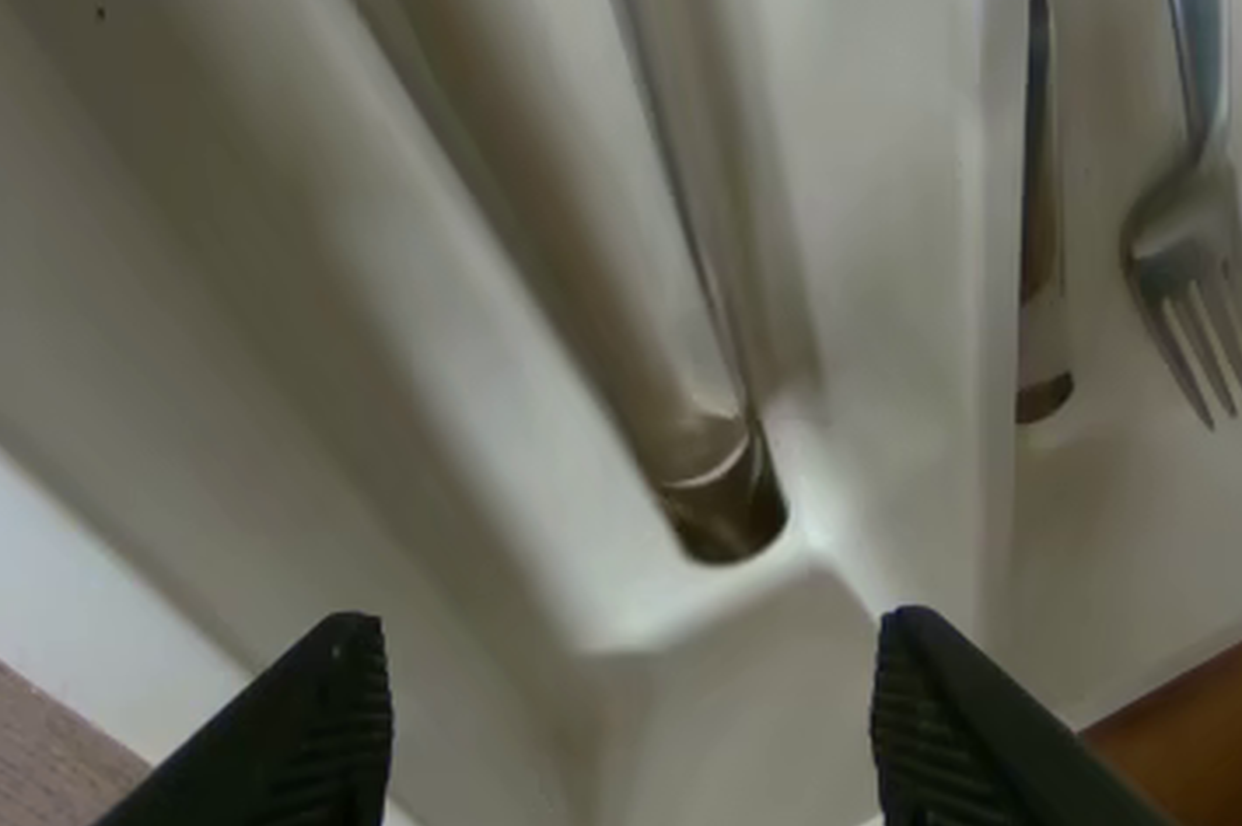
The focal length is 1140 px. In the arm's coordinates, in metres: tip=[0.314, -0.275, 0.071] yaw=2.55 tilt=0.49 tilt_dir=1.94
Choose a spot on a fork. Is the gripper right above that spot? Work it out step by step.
Fork: at (1184, 253)
Where the gripper would land: (398, 162)
Gap right in the image ~ 0.150 m
Gap up in the image ~ -0.060 m
Image right, in the arm's axes = (cos(yaw), sin(yaw)) = (cos(2.55), sin(2.55)) = (-0.830, 0.558)
Image up, in the arm's axes = (-sin(yaw), cos(yaw)) = (-0.558, -0.830)
Move = gap right * image right + gap up * image up = 0.150 * (-0.830, 0.558) + (-0.060) * (-0.558, -0.830) = (-0.091, 0.134) m
Goal = tip + move = (0.314, -0.275) + (-0.091, 0.134) = (0.223, -0.141) m
Length of the move = sqrt((-0.091)**2 + 0.134**2) = 0.162 m
Lined up (within 0.02 m)? 0.162 >= 0.02, so no
